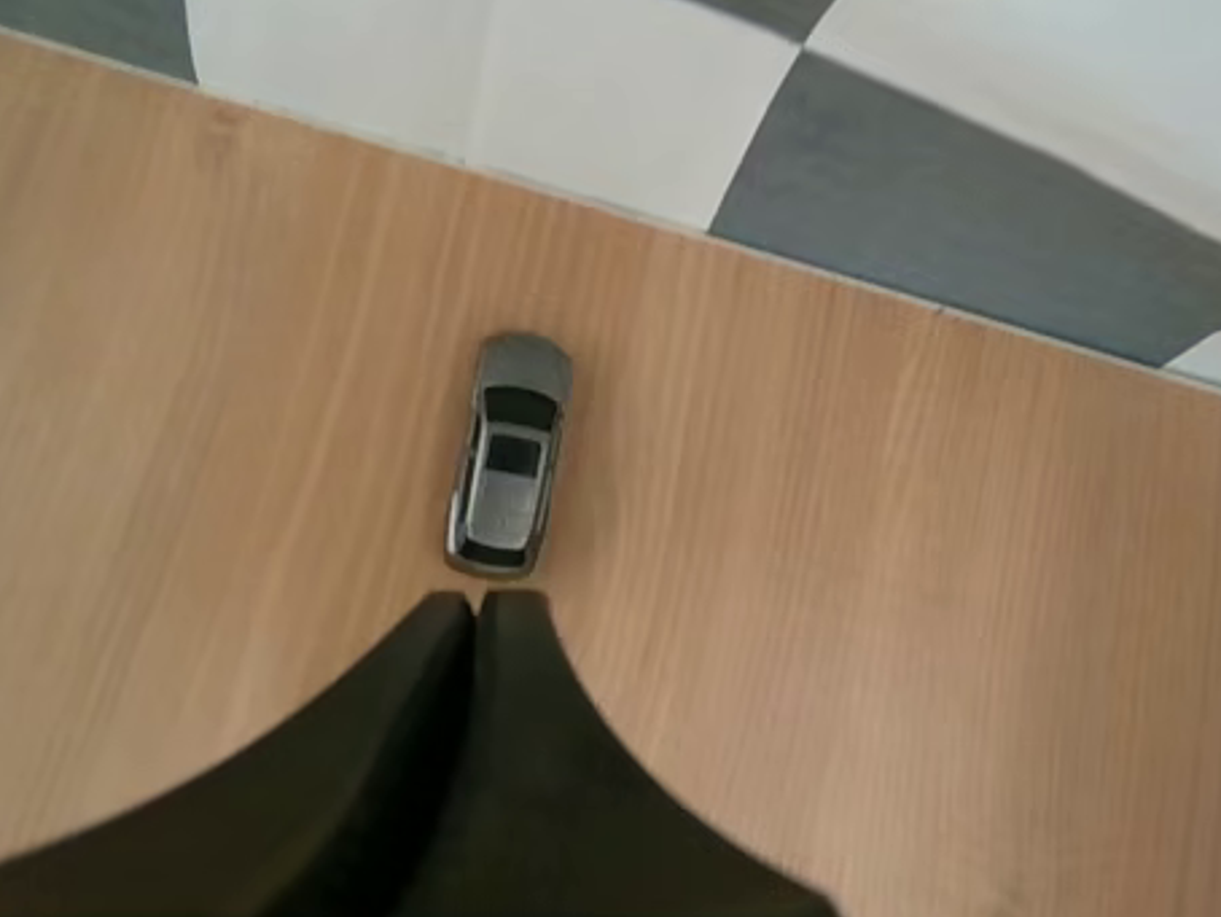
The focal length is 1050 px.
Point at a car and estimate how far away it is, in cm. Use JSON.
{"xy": [501, 498], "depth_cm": 27.2}
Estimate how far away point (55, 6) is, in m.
0.288
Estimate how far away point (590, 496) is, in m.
0.298
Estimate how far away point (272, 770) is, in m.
0.072
